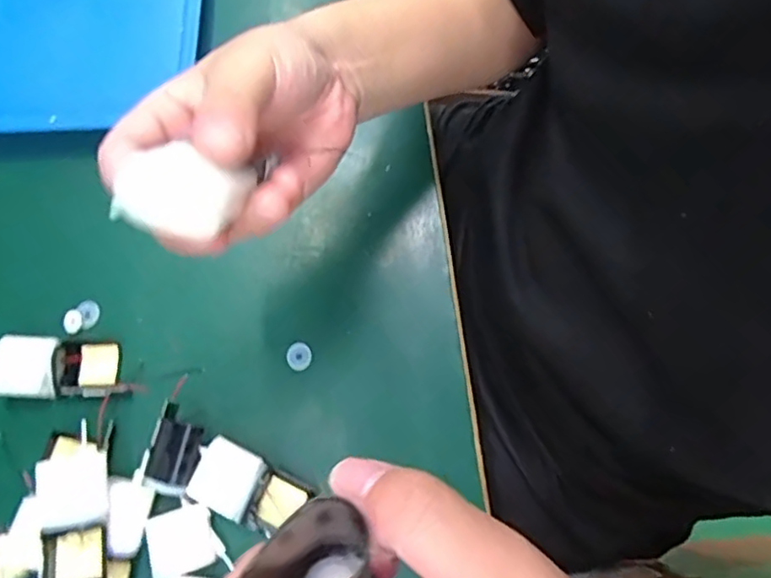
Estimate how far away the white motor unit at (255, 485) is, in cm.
38.2
